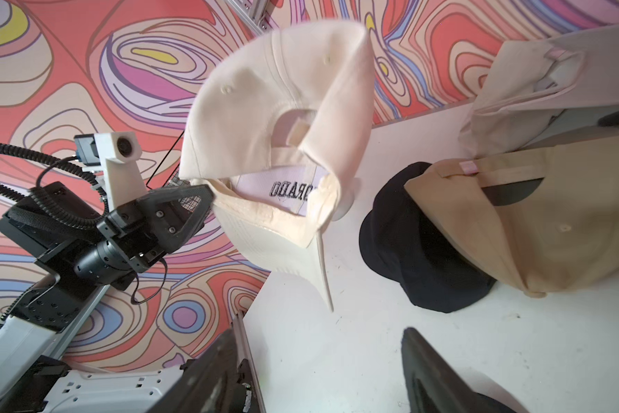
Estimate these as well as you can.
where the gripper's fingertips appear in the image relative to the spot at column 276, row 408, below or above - above
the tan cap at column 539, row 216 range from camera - 249 mm
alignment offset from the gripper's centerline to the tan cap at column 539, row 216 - 232 mm to the right, 31 mm down
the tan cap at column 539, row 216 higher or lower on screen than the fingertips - higher
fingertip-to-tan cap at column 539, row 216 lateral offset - 232 mm to the right
